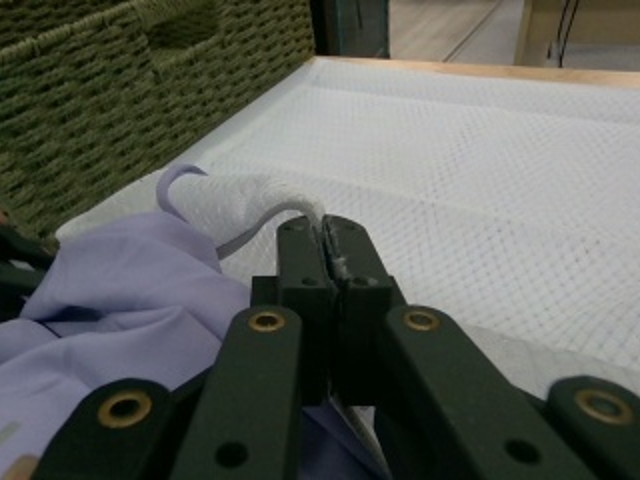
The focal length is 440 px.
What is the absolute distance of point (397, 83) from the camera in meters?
0.41

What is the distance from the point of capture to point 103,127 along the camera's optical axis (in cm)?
30.1

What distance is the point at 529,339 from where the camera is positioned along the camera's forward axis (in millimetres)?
195

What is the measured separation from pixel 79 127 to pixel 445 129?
0.27 m

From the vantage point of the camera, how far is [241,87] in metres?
0.41

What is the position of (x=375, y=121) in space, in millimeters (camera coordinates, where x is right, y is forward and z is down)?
(45, 365, -99)

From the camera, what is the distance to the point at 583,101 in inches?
13.46

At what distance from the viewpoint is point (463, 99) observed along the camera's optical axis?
0.37m

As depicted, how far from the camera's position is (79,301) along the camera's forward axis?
113mm

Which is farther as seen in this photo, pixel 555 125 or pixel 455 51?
pixel 455 51

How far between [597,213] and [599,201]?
0.039 ft

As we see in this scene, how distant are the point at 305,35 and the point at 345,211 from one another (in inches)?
10.99

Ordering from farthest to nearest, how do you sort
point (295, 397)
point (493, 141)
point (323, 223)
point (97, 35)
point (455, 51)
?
point (455, 51), point (493, 141), point (97, 35), point (323, 223), point (295, 397)

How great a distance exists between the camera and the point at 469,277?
226 millimetres

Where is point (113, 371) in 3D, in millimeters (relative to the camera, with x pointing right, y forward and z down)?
(-46, 93, 29)

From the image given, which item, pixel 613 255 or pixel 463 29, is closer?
pixel 613 255

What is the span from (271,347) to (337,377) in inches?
0.90

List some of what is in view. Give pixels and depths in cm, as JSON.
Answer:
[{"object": "garment", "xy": [119, 301], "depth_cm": 11.3}]
